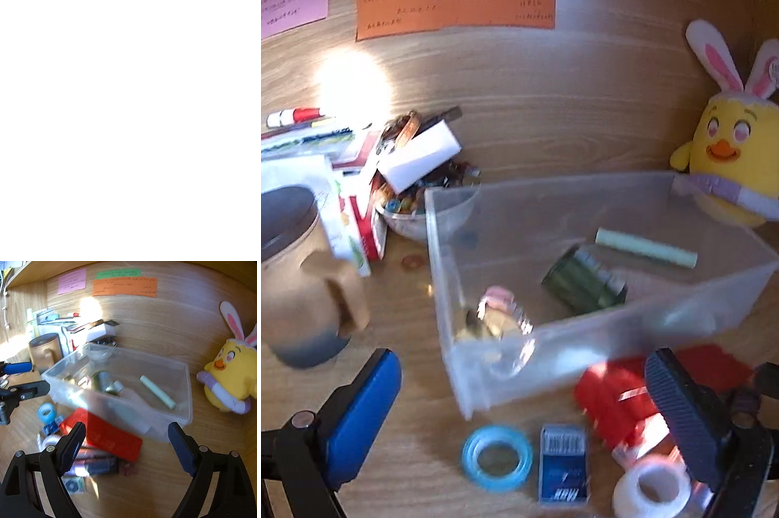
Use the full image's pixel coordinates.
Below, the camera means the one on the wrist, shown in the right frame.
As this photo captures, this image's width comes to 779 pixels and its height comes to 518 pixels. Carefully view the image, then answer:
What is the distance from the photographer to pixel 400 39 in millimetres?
259

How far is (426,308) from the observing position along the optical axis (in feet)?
0.852

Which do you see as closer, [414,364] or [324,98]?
[414,364]

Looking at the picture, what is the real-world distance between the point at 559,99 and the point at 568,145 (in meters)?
0.062

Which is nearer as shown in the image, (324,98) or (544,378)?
(544,378)

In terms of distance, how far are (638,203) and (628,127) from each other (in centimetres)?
12.9

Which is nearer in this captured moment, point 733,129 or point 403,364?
point 403,364

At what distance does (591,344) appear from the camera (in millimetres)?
173

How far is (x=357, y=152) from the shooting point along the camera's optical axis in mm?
230

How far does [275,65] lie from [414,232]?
0.252 m

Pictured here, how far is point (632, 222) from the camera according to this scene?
0.340 m

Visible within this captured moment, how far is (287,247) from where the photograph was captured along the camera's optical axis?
0.496 feet

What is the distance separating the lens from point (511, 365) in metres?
0.162

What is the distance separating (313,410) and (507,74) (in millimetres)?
360

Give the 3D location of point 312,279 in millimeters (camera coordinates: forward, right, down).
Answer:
(172, -128, 13)

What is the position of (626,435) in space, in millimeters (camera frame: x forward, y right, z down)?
(146, 56, 93)

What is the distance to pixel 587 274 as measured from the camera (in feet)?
0.731
